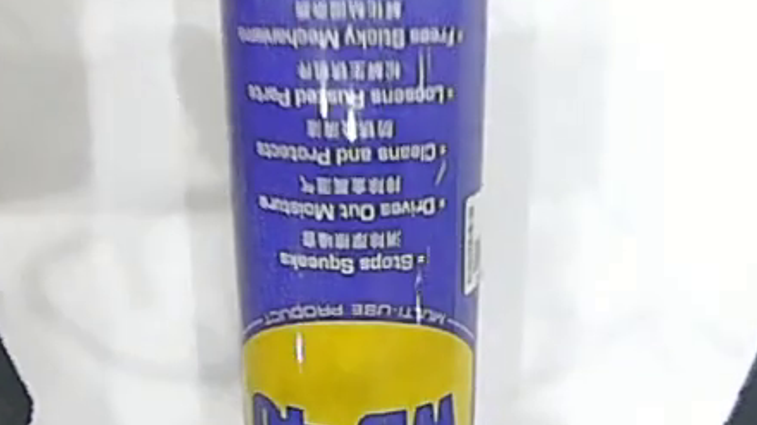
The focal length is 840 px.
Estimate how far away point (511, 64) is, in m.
0.25
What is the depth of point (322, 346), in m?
0.20
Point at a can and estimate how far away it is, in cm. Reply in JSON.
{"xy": [348, 240], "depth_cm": 19.9}
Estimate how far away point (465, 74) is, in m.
0.20
